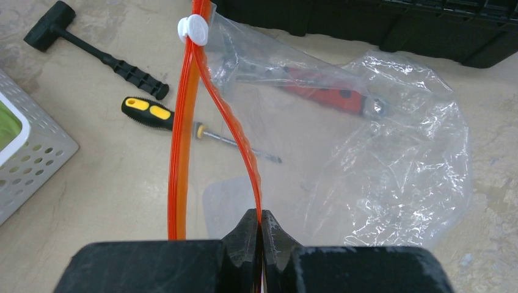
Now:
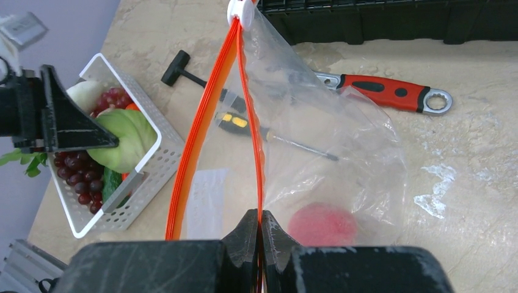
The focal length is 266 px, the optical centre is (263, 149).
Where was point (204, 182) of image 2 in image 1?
[104, 190]
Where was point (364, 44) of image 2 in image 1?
[305, 37]
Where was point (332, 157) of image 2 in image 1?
[275, 159]
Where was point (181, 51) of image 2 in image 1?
[59, 3]
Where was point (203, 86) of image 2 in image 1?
[100, 58]
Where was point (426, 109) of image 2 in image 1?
[366, 113]
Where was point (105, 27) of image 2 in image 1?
out of view
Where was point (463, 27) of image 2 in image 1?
[402, 37]
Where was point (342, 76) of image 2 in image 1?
[285, 69]
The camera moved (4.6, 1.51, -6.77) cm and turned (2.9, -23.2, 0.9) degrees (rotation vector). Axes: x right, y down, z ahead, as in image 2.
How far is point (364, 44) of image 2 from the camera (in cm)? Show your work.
Same point in image 1: (305, 37)
Lens distortion: small
With the camera's turn undone = (305, 37) rotated by (-2.9, 23.2, -0.9) degrees = (426, 34)
Parallax in x = 426 - 364 = 62 px
Pixels from centre = 426 - 263 = 163 px
Depth = (focal length * move right - pixels from centre * move ahead) / parallax = (266 * 4.6 - 163 * (-6.77)) / 62 = (1223.6 - (-1103.51)) / 62 = 2327.11 / 62 = 37.5 cm
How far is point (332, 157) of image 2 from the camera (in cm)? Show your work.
Same point in image 1: (275, 159)
Lens distortion: small
With the camera's turn undone = (275, 159) rotated by (-2.9, 23.2, -0.9) degrees = (392, 173)
Parallax in x = 392 - 332 = 60 px
Pixels from centre = 392 - 263 = 129 px
Depth = (focal length * move right - pixels from centre * move ahead) / parallax = (266 * 4.6 - 129 * (-6.77)) / 60 = (1223.6 - (-873.33)) / 60 = 2096.93 / 60 = 34.9 cm
